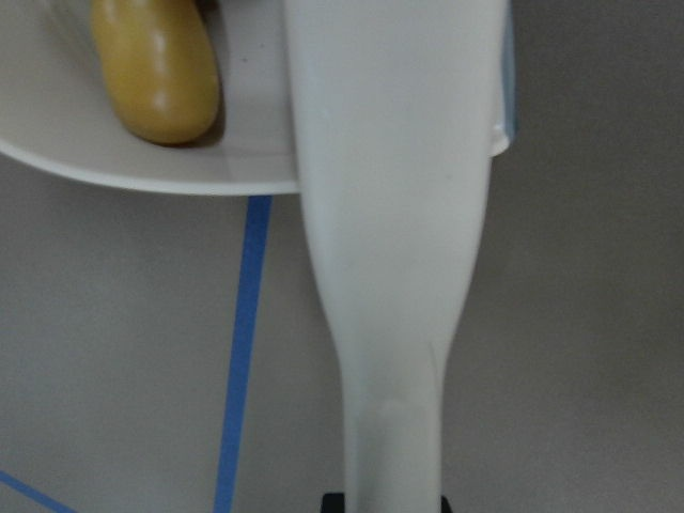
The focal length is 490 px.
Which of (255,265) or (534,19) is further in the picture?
(255,265)

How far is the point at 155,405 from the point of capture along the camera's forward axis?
253 mm

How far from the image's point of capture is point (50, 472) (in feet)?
1.01

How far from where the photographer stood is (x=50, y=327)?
0.870 feet

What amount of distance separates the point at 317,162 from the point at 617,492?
6.42 inches

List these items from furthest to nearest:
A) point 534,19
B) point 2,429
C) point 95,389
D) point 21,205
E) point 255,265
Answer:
point 2,429 > point 95,389 > point 21,205 > point 255,265 > point 534,19

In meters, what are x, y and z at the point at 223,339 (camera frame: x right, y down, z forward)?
(-0.054, 0.038, 0.224)

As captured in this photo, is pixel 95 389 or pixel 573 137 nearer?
pixel 573 137

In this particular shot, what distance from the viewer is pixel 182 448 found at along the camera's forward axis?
0.839 feet

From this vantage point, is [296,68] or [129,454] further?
[129,454]

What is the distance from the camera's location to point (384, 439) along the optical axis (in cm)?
12.0

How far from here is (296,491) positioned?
0.24 meters

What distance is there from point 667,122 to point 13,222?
283 mm

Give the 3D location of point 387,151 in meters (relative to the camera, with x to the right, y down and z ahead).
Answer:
(0.010, -0.024, 0.114)

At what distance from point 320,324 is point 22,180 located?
163 mm

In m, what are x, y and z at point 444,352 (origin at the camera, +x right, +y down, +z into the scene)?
(0.026, 0.025, 0.127)

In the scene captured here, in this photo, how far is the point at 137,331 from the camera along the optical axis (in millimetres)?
242

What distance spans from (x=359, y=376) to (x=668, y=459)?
124 millimetres

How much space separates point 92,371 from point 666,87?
0.916 ft

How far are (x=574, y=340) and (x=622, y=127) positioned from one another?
0.07m

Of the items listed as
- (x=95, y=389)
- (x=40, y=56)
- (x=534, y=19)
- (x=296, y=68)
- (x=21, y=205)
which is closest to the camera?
(x=296, y=68)

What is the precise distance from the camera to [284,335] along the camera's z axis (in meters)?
0.21

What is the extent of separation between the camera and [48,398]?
0.28 m
